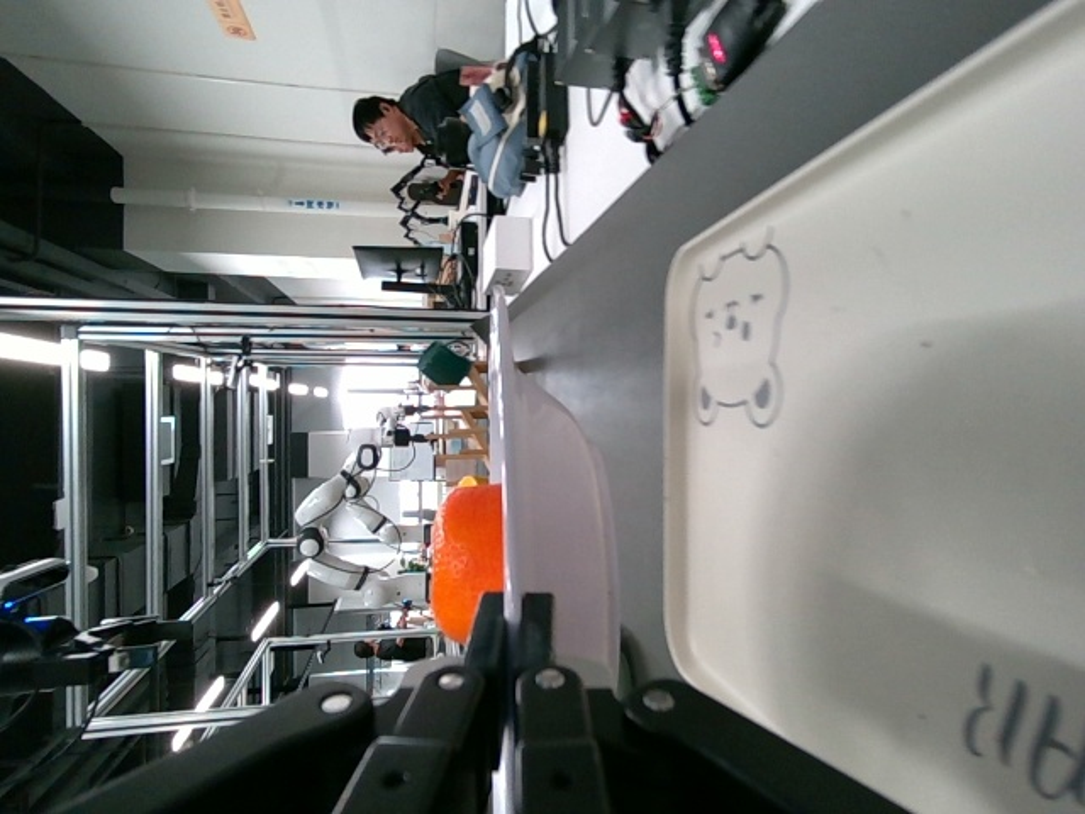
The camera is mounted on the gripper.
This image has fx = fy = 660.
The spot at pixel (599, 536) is 117 mm above the tabletop.
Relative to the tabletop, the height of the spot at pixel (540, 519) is 135 mm.
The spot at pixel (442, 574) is 158 mm above the tabletop.
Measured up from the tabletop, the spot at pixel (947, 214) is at 0 mm.
